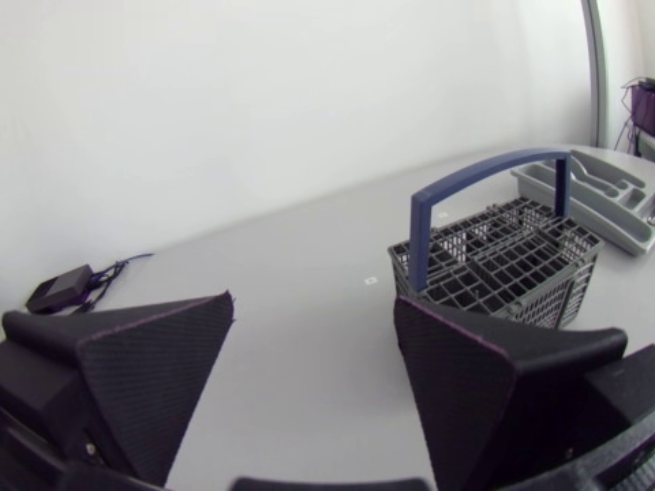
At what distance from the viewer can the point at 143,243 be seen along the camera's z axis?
29.26 inches

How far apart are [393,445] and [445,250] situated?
0.209 m

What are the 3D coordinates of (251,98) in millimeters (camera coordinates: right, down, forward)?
(-180, -343, 655)

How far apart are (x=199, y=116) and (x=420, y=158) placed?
24.15 inches

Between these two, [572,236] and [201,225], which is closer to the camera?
[572,236]

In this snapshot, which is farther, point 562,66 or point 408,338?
point 562,66

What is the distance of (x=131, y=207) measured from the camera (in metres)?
0.690

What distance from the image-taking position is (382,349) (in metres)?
0.365

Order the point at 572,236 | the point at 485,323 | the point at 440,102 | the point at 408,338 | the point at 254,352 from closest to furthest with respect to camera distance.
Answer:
1. the point at 485,323
2. the point at 408,338
3. the point at 572,236
4. the point at 254,352
5. the point at 440,102

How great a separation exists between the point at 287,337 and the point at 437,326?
0.374 meters

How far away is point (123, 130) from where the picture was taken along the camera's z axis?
59.6 centimetres

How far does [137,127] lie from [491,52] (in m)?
1.041

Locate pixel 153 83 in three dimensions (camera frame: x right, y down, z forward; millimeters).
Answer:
(-411, -370, 568)

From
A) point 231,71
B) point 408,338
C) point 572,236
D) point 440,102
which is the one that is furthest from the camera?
point 440,102

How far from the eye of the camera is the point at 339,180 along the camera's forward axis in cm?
81.4

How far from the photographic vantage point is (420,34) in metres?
0.666

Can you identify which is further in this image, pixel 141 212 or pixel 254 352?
pixel 141 212

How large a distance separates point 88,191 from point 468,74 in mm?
1132

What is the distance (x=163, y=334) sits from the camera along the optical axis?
2.52 inches

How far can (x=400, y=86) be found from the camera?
0.728 m

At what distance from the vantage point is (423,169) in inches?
32.54

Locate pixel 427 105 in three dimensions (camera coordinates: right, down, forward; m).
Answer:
(0.283, -0.389, 0.773)

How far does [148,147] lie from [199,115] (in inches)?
6.09
